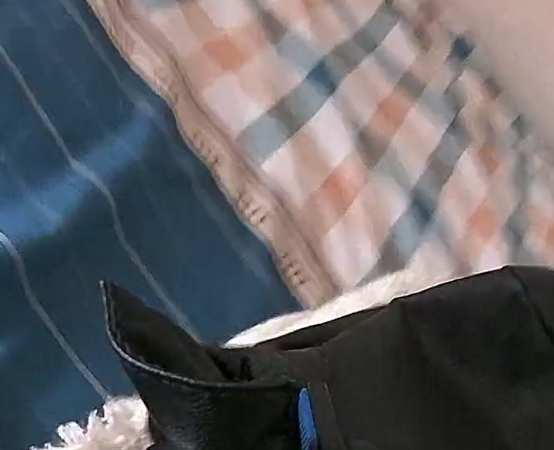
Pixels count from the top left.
Which sits closer to the camera, the plaid quilt at pixel 338,26 or the surface at 58,263, in this frame?
The surface at 58,263

If you measured straight from the plaid quilt at pixel 338,26 to the surface at 55,81 with a ruler, what would you get, in centimetres?
Roughly 34.9 cm

What's the camera's distance to the surface at 107,24, in centimetres?
Roughly 36.9 cm

For this image, determine the depth of the surface at 351,114. Use centimetres.
Roughly 51.3 cm

